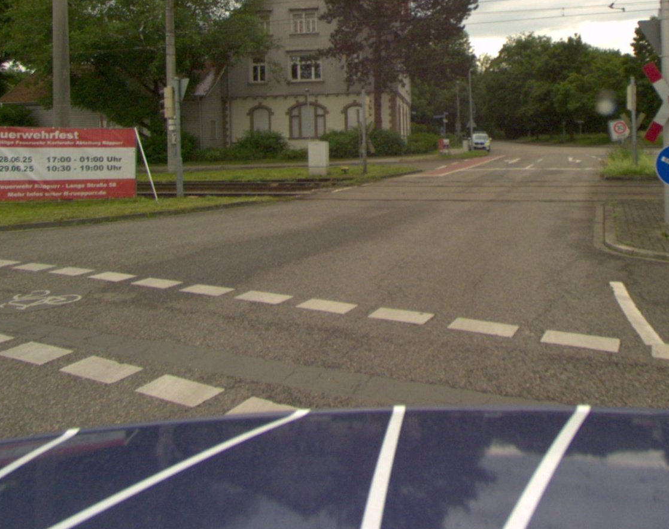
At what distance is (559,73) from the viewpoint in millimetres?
66126

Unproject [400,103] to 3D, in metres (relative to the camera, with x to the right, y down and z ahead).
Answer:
(5.53, -13.06, 43.09)

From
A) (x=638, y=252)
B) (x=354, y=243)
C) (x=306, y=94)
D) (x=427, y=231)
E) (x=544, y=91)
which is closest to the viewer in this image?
(x=638, y=252)

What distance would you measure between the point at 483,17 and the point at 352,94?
22.3 meters

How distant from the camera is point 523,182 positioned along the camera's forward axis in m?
17.8

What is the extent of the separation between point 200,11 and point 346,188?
22.6 metres

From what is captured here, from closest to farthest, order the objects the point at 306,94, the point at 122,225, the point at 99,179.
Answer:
1. the point at 122,225
2. the point at 99,179
3. the point at 306,94

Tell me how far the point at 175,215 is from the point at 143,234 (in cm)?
194

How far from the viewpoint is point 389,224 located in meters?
10.2

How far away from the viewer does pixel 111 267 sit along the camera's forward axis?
7724 mm

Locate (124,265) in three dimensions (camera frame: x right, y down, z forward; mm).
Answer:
(-2682, -45, 7716)

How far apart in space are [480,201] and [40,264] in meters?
9.75

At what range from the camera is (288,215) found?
12.3 metres

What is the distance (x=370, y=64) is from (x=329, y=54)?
297 cm

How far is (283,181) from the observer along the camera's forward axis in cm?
2170

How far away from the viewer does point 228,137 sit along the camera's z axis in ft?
137

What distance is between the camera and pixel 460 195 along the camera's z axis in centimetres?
1547

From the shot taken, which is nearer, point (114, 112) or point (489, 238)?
point (489, 238)

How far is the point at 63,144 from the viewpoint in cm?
1385

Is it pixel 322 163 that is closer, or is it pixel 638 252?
pixel 638 252

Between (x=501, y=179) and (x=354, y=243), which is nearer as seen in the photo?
(x=354, y=243)

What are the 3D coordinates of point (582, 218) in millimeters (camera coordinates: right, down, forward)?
(4910, -853, 10328)

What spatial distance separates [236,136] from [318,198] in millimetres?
27543
